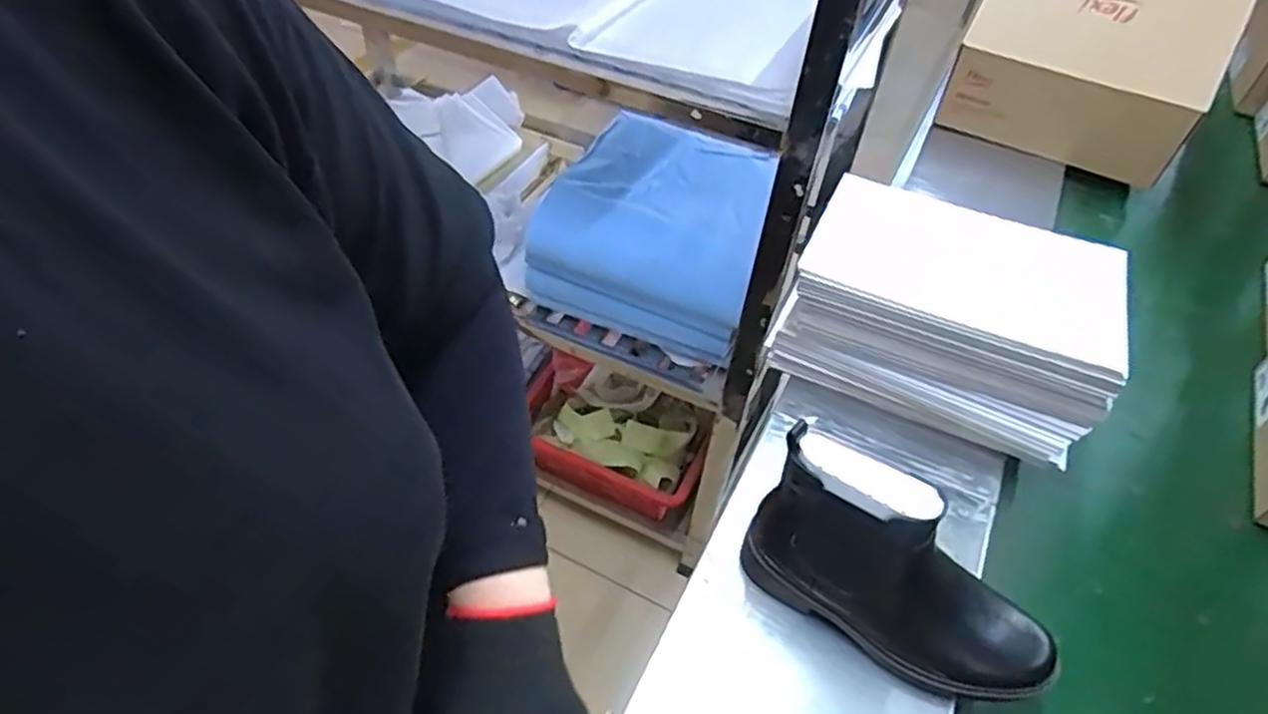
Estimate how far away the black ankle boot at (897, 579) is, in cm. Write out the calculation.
Edges: (768, 492), (1054, 676)
Actual size ≈ 26.4 cm
Size in pixels = √((1054 - 768)² + (676 - 492)²) = 340 px
Focal length ≈ 720 px
Distance = focal length · actual size / size in pixels = 720 · 26.4 / 340 = 55.9 cm
